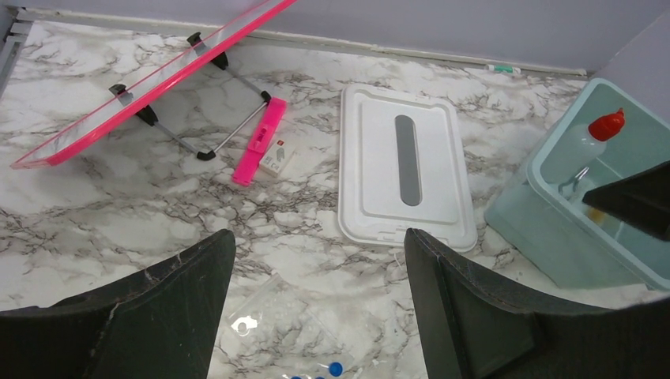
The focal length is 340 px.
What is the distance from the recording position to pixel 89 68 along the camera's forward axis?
1.671 ft

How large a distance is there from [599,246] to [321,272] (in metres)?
0.342

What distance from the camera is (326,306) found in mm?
431

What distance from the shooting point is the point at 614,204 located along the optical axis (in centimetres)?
30.9

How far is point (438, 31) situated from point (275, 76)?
343mm

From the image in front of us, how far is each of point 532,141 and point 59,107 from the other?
2.560ft

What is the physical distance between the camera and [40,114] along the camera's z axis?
0.460 metres

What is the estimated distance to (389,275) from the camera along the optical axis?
0.467 meters

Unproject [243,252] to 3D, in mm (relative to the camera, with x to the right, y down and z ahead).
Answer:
(-121, 75, 438)

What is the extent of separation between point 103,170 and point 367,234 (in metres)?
0.361

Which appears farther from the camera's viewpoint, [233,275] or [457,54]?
[457,54]

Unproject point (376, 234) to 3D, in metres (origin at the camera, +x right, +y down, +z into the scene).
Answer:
(0.053, 0.057, 0.475)

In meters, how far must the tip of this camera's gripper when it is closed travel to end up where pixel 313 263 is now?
0.312

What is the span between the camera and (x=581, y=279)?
47.1 centimetres

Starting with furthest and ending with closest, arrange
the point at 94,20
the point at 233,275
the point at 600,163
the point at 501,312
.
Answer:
1. the point at 600,163
2. the point at 94,20
3. the point at 233,275
4. the point at 501,312

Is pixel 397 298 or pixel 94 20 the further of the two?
pixel 94 20

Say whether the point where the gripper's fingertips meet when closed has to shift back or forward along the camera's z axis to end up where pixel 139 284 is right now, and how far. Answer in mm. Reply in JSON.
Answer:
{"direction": "back", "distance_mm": 64}

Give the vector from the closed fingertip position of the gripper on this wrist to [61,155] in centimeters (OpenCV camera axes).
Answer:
(-15.6, -4.1, 5.0)

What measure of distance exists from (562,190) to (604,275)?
20.9 cm

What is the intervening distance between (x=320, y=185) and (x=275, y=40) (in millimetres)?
304

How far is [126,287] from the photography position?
8.3cm

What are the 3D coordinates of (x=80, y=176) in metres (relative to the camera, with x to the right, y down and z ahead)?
(-0.331, -0.022, 0.436)

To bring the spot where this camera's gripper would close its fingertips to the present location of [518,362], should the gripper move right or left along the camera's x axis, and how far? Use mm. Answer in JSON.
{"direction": "right", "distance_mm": 40}

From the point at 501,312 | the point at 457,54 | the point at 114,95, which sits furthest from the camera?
the point at 457,54

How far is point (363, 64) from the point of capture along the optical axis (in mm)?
644

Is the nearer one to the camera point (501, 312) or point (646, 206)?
point (501, 312)

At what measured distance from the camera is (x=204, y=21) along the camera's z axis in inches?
23.70
